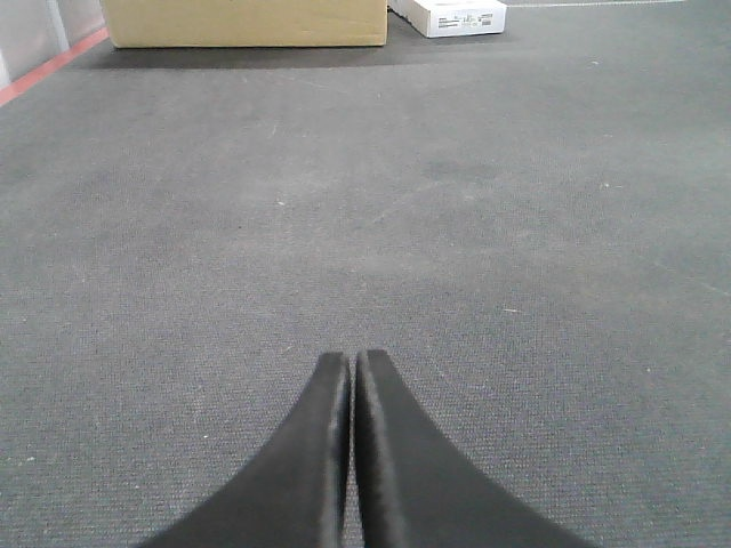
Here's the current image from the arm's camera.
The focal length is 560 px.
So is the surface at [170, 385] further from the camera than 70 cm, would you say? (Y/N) N.
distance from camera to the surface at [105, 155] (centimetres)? 58 cm.
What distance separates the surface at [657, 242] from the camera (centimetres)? 42 cm.
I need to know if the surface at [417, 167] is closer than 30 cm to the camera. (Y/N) N.
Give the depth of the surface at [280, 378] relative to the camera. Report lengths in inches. 12 in.
